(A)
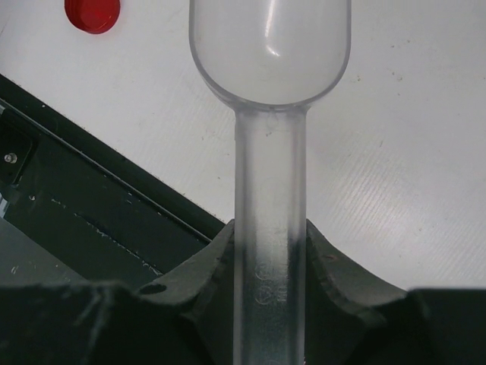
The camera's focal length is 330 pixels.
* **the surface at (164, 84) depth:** 396 mm.
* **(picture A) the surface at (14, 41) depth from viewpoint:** 444 mm.
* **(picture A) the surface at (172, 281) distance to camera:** 79 mm.
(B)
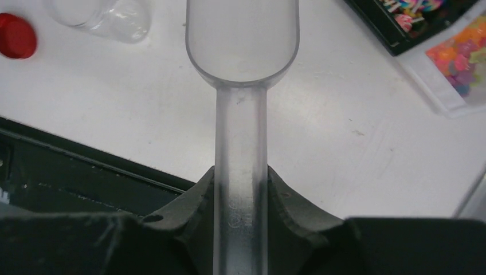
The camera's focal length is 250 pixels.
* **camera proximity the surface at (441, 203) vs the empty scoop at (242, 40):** The empty scoop at (242, 40).
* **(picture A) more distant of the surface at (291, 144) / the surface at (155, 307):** The surface at (291, 144).
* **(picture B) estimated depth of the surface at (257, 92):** 116 mm.
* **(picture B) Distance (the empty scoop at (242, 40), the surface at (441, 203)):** 455 mm.
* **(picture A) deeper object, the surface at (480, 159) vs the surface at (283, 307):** The surface at (480, 159).
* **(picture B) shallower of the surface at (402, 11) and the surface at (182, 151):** The surface at (402, 11).
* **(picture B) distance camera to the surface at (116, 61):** 378 mm.
